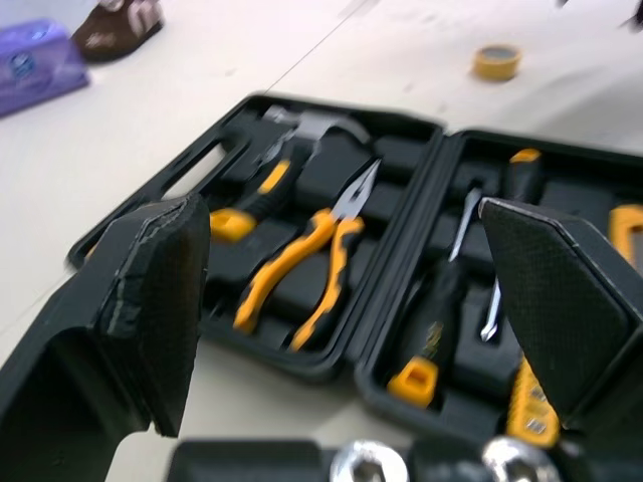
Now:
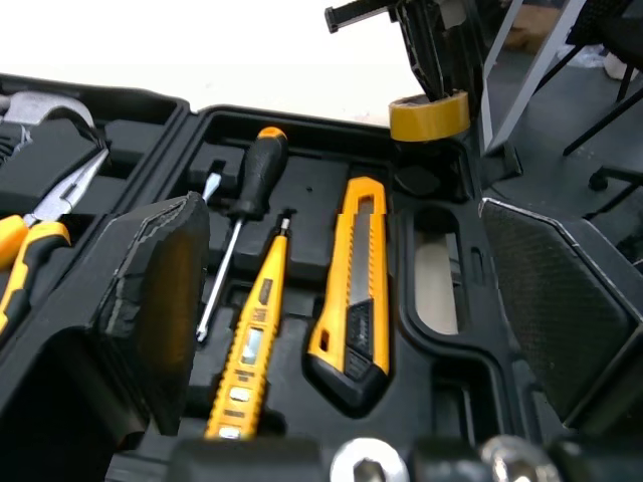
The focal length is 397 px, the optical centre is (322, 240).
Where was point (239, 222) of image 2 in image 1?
hidden
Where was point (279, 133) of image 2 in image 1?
[533, 158]
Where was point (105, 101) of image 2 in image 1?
[372, 121]
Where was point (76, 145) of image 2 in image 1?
[354, 156]
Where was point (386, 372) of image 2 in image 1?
out of view
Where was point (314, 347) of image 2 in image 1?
hidden
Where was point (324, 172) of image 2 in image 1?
[585, 198]
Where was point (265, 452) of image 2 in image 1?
on the gripper
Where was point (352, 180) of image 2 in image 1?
[618, 208]
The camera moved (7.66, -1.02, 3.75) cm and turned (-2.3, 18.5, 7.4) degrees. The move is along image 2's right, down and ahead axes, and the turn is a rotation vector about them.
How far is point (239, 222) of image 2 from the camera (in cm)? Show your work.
Match in image 1: hidden, so can't triangulate
Depth by eye ≈ 22.2 cm
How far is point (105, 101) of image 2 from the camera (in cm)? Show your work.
Match in image 1: (372, 121)
Lens distortion: small
Without the rotation = (372, 121) rotated by (2.3, -18.5, -7.4) degrees = (225, 104)
Disparity in x = 225 - 105 = 120 px
Pixels from centre = 225 - 322 = -97 px
Depth = (focal length × move right - pixels from centre × move ahead) / disparity = (397 × 7.66 - (-97) × 3.75) / 120 = (3041.02 - (-363.75)) / 120 = 3404.77 / 120 = 28.4 cm
